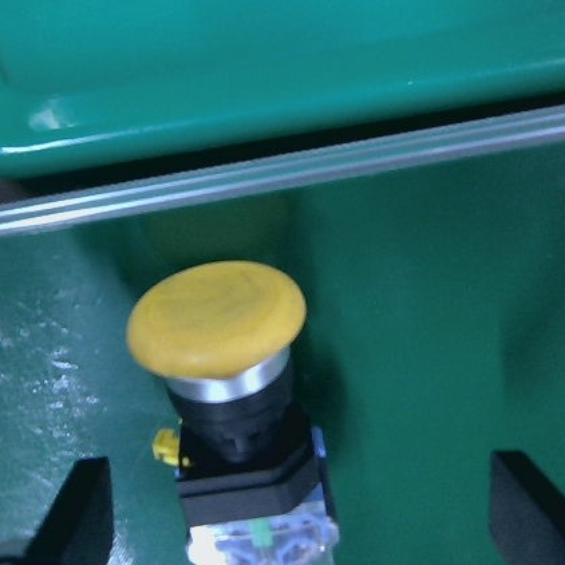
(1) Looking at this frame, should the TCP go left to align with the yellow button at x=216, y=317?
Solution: Yep.
